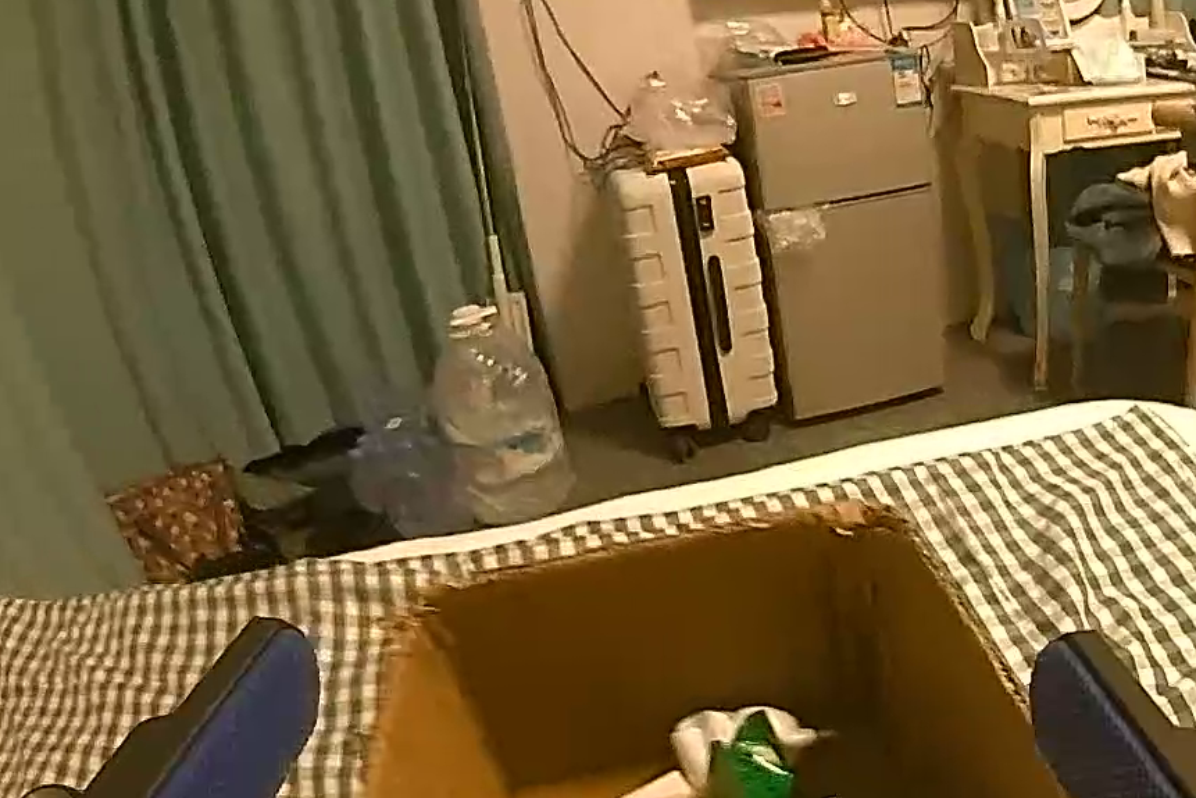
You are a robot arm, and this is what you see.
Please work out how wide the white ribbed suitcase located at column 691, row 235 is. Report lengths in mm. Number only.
267
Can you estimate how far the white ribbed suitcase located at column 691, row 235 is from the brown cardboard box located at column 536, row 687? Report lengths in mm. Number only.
1389
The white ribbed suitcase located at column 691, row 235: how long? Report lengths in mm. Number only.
572
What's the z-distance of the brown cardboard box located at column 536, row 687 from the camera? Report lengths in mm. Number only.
381
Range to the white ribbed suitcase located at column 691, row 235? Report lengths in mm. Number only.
1697
